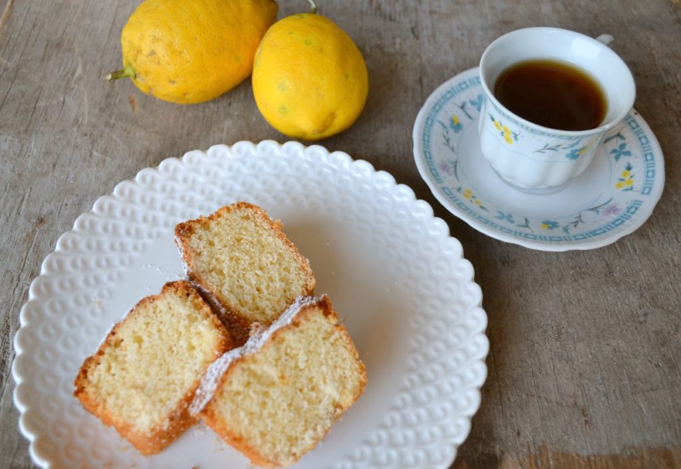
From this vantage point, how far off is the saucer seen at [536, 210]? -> about 49.0 cm
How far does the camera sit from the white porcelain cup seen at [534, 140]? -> about 46.0 cm
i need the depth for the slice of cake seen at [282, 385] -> about 40.7 cm
